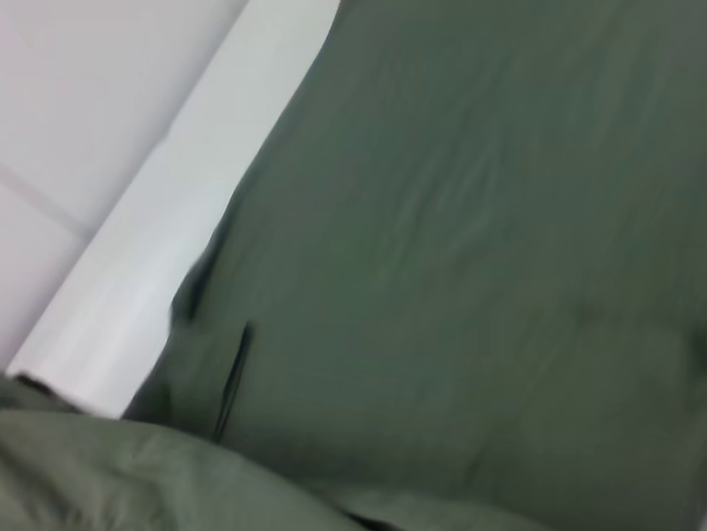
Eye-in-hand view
What's the depth to pixel 105,150?
0.978 meters.

I need to know if pixel 325,328 is closer than 1 meter to the camera. Yes or no?
Yes.

What's the range from the camera to pixel 335,60?
0.736 meters.

what depth is pixel 366,43 at
0.708 meters.

How far would I have to move to get from pixel 4,334 to pixel 335,60 in a straight line?
0.537 meters.

Along the viewing direction, how far away is pixel 129,185?
0.979 meters.

How far is pixel 4,334 from where the picture was taken?
0.917 meters.

